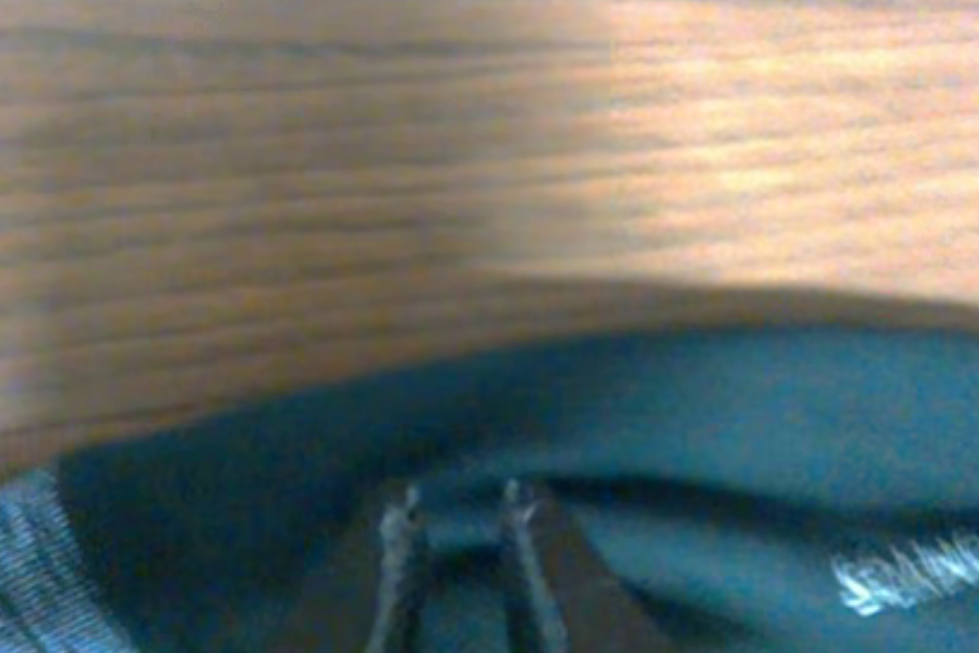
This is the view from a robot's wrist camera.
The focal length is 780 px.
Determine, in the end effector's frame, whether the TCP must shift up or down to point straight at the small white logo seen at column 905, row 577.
down
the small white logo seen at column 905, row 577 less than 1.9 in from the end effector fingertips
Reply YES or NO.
NO
